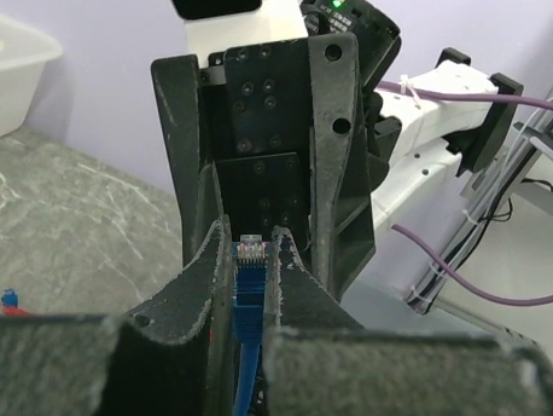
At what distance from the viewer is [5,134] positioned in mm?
707

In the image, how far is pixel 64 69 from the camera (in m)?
0.75

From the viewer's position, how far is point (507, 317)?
90.9 cm

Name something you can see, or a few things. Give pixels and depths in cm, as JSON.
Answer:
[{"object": "blue plug", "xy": [249, 255], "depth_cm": 11.7}]

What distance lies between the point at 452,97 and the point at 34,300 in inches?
17.93

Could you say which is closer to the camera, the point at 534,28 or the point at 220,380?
the point at 220,380

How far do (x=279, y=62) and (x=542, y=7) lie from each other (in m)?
0.61

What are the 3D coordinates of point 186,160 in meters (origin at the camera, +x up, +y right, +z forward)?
(0.020, -0.037, 0.195)

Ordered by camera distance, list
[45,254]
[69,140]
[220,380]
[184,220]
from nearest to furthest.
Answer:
[220,380] → [184,220] → [45,254] → [69,140]

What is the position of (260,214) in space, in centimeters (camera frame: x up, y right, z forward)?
(-0.3, -0.8, 22.6)

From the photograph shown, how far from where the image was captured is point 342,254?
20.1 cm

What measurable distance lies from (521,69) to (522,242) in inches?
12.18

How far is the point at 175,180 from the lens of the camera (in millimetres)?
192

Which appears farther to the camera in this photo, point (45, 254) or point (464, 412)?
point (45, 254)

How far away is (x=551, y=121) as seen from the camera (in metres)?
0.64

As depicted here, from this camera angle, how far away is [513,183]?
71.1 centimetres

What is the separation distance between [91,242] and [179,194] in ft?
1.50

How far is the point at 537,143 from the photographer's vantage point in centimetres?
61.3
